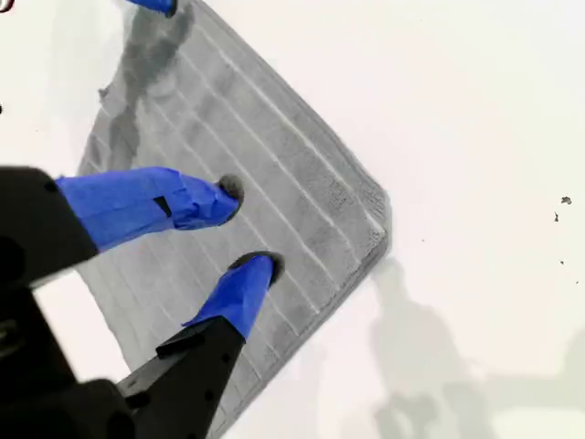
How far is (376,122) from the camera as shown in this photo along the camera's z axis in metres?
0.24

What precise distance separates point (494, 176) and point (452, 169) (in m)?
0.02

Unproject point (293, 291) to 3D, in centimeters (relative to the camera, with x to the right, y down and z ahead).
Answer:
(-0.1, 4.7, 27.0)

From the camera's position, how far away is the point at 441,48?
0.703 ft

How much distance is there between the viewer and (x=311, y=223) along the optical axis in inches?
10.25

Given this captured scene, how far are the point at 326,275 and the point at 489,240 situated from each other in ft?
0.31

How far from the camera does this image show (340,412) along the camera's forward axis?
0.846 ft

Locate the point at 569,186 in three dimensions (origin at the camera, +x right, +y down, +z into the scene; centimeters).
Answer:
(12.2, -1.5, 18.4)

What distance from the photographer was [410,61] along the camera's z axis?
0.22 m

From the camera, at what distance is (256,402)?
11.84 inches

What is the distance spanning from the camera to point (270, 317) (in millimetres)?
282

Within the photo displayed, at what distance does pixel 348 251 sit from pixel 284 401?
0.390 ft

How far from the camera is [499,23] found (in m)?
0.20

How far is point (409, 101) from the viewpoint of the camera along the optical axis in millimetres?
225

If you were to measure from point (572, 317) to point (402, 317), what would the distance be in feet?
0.26

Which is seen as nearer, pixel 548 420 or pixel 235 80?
pixel 548 420

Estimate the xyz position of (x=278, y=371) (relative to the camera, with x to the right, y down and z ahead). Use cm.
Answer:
(-1.2, 10.5, 28.6)

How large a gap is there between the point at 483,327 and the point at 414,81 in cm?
13.3

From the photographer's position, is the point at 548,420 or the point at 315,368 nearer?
the point at 548,420

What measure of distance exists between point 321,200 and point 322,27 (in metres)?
0.11
